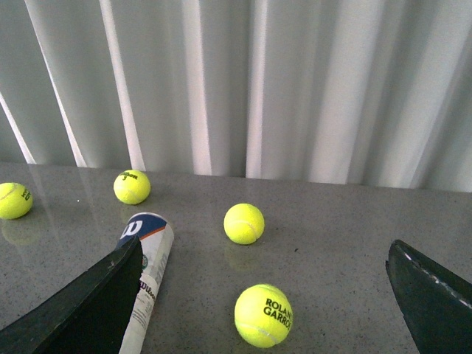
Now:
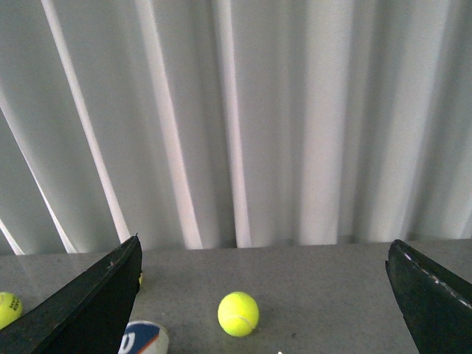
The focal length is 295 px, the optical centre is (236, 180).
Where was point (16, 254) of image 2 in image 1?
[28, 162]
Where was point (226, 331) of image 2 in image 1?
[230, 238]
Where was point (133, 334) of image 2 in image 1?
[140, 221]
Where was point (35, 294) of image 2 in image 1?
[44, 194]
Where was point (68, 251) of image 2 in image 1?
[78, 164]
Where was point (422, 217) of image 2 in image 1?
[435, 170]
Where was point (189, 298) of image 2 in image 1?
[196, 212]
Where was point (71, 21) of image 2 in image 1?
out of view
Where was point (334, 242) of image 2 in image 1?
[344, 182]
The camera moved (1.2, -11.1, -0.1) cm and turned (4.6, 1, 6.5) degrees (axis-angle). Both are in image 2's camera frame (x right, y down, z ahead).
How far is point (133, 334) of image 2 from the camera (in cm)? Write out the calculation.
Same point in image 1: (140, 221)
Lens distortion: small
Corrected for the turn = (140, 221) rotated by (-4.6, -1, -6.5) degrees = (139, 257)
Parallax in y = 257 - 334 = -77 px
Pixels from centre = 257 - 180 = 77 px
Depth = (focal length × move down - pixels from centre × move ahead) / parallax = (295 × (-11.1) - 77 × (-0.1)) / (-77) = (-3274.5 - (-7.7)) / (-77) = -3266.8 / (-77) = 42.4 cm
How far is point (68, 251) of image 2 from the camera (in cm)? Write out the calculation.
Same point in image 1: (78, 164)
Lens distortion: small
Corrected for the turn = (78, 164) rotated by (-4.6, -1, -6.5) degrees = (72, 206)
Parallax in y = 206 - 251 = -45 px
Pixels from centre = 206 - 180 = 26 px
Depth = (focal length × move down - pixels from centre × move ahead) / parallax = (295 × (-11.1) - 26 × (-0.1)) / (-45) = (-3274.5 - (-2.6)) / (-45) = -3271.9 / (-45) = 72.7 cm
